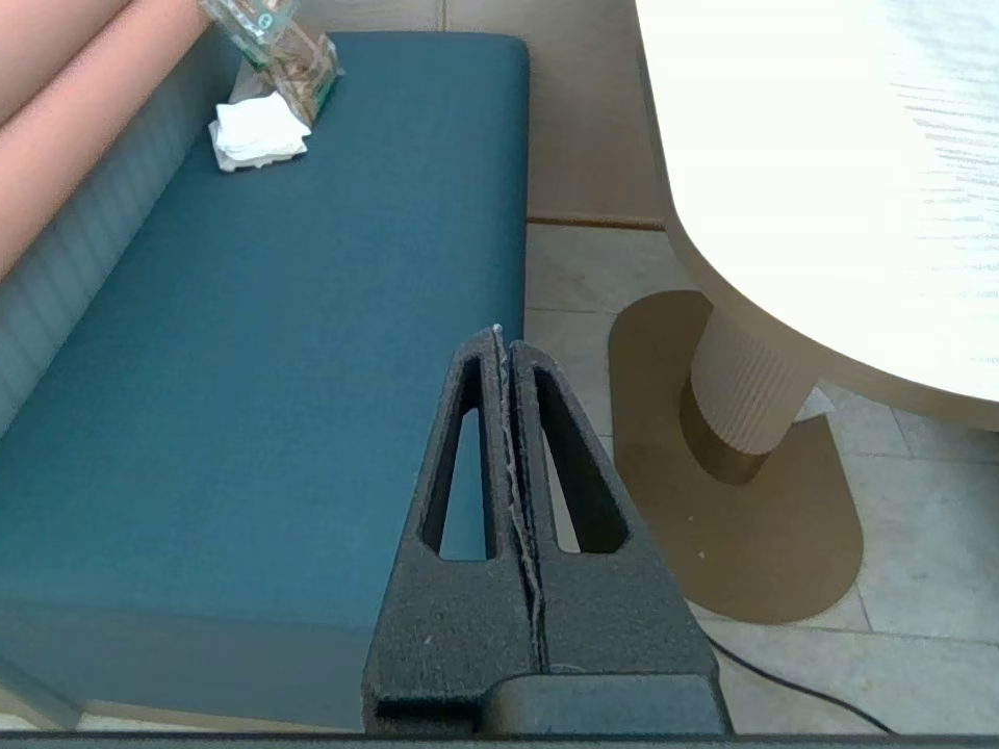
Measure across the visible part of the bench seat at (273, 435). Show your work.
True size ≈ 127.4 cm
Edge pixels: (98, 702), (525, 54)
Size in the image = √((525 - 98)² + (702 - 54)²) = 776 px
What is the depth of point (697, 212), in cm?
42.5
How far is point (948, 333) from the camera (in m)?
0.356
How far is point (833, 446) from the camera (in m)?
1.218
